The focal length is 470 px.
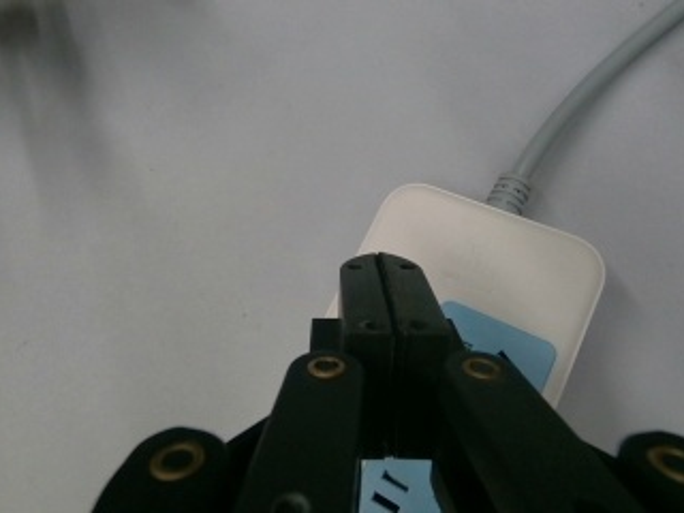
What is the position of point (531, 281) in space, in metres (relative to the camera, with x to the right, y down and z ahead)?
(0.055, 0.007, 0.136)

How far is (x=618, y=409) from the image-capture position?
146mm

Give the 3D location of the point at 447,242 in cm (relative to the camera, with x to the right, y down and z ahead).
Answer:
(3.3, -0.4, 14.6)

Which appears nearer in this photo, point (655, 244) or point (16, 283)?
point (655, 244)

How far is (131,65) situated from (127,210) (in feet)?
0.29

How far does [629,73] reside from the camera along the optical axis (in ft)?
0.59

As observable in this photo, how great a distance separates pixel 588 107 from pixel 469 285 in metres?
0.09

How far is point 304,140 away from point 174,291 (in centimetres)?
8.7

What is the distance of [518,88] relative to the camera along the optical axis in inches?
7.41

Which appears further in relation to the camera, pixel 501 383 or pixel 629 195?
pixel 629 195

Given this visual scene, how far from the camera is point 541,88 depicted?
0.609 ft

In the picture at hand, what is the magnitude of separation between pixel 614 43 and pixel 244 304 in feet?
0.59

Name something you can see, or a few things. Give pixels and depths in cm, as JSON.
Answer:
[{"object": "strip", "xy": [505, 257], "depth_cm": 14.0}]

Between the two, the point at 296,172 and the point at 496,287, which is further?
the point at 296,172

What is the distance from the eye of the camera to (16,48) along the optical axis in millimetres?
277

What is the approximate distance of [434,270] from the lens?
0.472 ft

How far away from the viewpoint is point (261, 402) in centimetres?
17.3

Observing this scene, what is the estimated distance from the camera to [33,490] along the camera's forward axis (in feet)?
0.60
